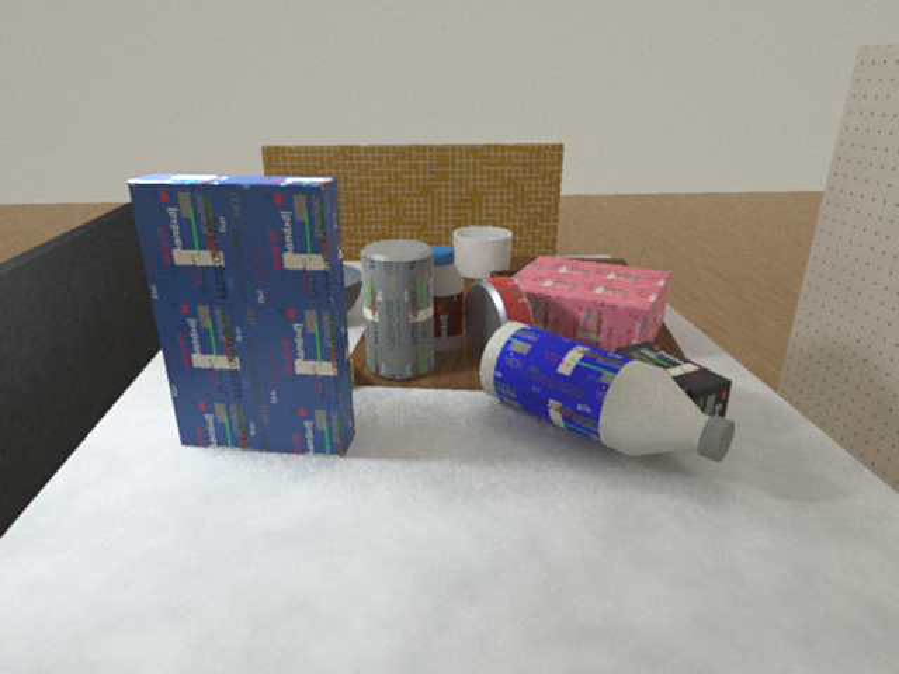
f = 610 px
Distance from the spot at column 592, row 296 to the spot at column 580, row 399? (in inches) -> Approximately 7.6 inches
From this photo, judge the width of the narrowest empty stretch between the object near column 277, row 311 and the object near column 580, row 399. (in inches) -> Approximately 4.3 inches
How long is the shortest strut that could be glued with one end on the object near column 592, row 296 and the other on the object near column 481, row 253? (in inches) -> Approximately 4.1 inches
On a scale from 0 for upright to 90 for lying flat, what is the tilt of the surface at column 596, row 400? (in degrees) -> Approximately 22°
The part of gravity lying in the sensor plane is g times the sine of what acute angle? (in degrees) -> Approximately 67°
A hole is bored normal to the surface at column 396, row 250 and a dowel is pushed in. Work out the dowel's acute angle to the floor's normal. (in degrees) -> Approximately 1°
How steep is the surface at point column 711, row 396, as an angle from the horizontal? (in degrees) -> Approximately 90°
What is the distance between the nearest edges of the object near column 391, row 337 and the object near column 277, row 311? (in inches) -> Approximately 3.7 inches
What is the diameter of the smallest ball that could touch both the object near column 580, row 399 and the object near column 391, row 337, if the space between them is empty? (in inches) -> Approximately 3.0 inches
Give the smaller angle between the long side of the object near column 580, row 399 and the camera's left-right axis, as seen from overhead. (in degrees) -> Approximately 43°
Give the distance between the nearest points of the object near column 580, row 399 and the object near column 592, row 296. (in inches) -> Approximately 3.3 inches
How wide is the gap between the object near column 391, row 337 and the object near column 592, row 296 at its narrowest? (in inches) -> Approximately 3.6 inches
